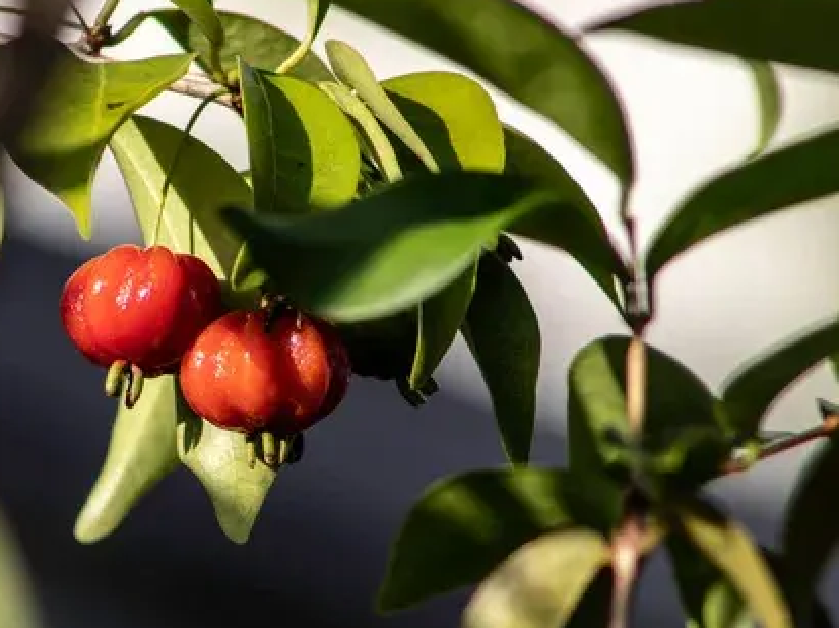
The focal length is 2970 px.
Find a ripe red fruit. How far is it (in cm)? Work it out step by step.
Pixel: (265, 372)
Edges: (179, 377), (348, 368)
Span in pixels = √((348 - 179)² + (377 - 368)²) = 169 px
Real span ≈ 2.3 cm
Distance = focal length × real span / span in pixels = 2970 × 2.3 / 169 = 40.4 cm
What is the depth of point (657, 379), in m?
0.38
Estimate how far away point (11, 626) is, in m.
0.24
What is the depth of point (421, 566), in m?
0.37
